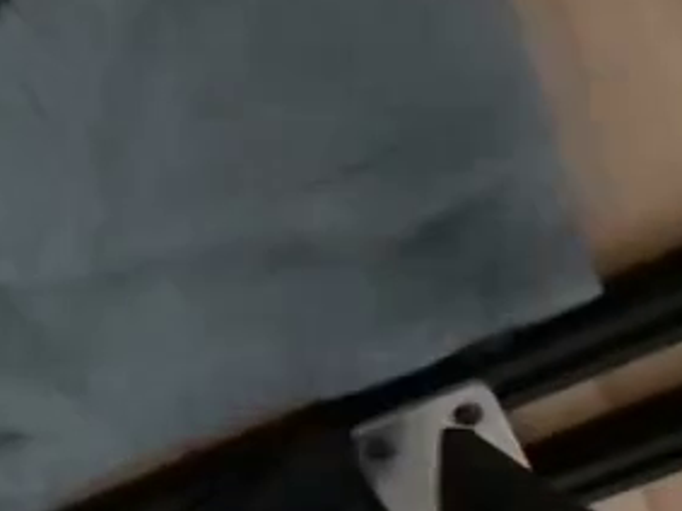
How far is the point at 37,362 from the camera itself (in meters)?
0.257

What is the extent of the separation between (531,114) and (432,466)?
116 mm

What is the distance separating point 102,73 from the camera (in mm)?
215

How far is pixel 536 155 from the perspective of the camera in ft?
0.760

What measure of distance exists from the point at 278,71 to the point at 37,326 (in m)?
0.114

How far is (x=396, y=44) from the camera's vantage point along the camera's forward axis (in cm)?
21.5

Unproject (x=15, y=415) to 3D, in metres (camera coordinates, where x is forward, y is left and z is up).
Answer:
(0.268, 0.114, -0.056)

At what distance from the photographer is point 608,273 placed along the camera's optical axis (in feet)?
0.824

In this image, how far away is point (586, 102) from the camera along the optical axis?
22.5cm

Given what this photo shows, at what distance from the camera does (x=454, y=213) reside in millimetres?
239

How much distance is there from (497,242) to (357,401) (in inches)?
2.96

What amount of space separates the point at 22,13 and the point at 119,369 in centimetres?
11.5

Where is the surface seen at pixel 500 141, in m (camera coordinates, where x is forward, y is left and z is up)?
(0.229, -0.046, 0.032)

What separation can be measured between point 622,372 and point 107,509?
19.6cm

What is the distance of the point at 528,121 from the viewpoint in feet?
0.745

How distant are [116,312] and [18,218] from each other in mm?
42

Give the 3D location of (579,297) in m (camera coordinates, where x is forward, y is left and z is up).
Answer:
(0.254, -0.077, -0.014)

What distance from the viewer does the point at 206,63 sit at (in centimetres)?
21.6
